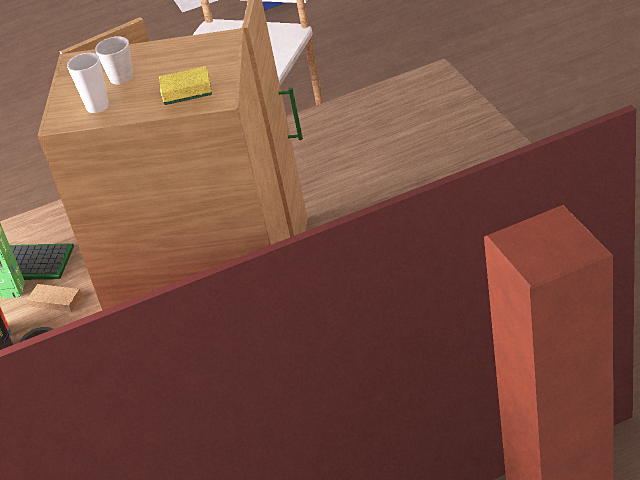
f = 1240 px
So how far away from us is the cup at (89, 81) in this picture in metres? 2.45
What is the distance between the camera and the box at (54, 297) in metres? 3.16
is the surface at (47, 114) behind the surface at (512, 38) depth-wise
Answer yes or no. No.
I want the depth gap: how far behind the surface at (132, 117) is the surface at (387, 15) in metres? 2.80
